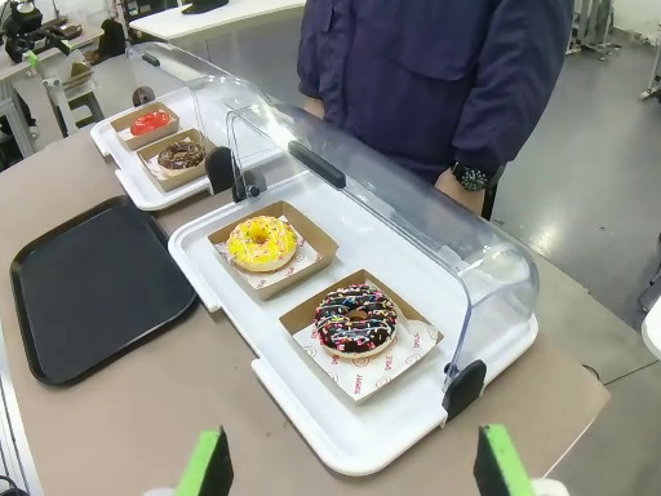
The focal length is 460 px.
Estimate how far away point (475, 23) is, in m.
0.56
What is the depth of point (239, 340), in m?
0.56
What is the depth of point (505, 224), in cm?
208.7
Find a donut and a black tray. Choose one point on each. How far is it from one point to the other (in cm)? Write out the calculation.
Donut: at (355, 317), depth: about 52.3 cm
Black tray: at (100, 287), depth: about 62.9 cm
Difference across the image: about 37.3 cm
Depth difference = 62.9 - 52.3 = 10.6 cm
Total distance = sqrt(difference across the image^2 + depth difference^2) = sqrt(37.3^2 + 10.6^2) = 38.8 cm
